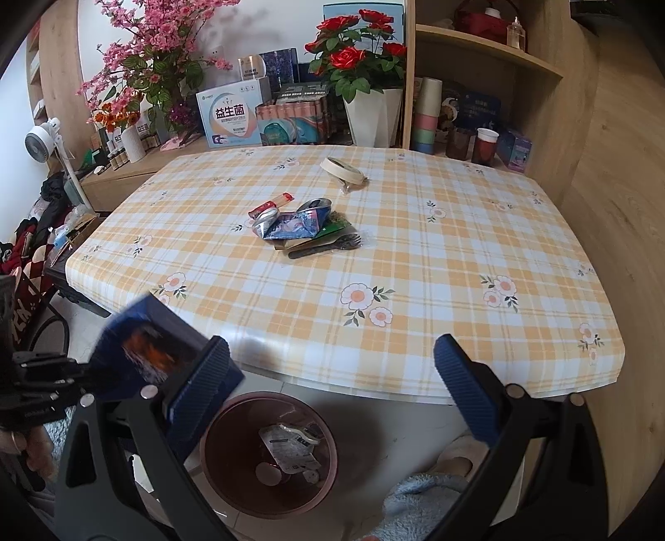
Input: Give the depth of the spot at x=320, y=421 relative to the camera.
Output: Around 395 millimetres.
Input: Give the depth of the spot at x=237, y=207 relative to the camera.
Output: Around 455 millimetres.
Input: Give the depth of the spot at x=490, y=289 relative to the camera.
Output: Around 300 millimetres.
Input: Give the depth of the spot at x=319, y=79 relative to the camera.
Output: Around 725 millimetres.
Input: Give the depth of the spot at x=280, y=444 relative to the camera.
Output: Around 506 millimetres.
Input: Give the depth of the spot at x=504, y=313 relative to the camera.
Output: Around 272 millimetres.
